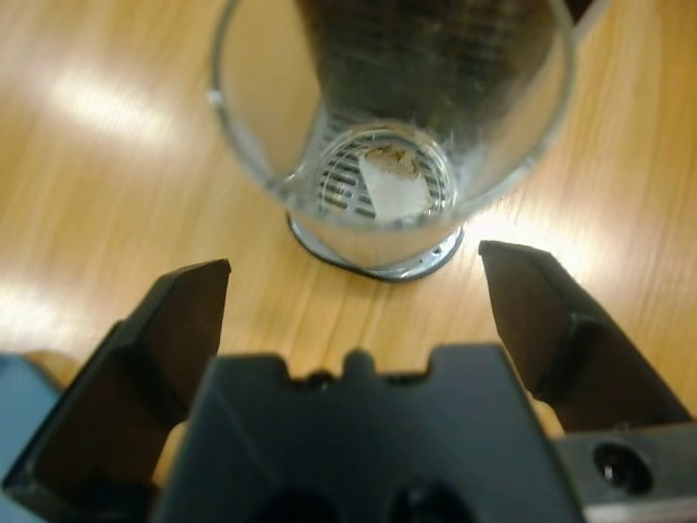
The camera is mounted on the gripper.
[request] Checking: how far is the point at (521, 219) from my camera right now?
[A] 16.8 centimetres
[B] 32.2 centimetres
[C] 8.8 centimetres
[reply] A
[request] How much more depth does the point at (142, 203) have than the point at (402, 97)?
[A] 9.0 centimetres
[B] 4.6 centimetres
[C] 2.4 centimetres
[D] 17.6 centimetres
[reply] B
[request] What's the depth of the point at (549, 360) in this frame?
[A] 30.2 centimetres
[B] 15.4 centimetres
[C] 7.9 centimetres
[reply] C
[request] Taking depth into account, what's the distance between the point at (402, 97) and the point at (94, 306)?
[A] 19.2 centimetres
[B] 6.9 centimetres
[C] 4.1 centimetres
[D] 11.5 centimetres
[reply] A
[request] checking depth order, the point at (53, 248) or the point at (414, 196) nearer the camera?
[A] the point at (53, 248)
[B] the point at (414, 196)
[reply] B
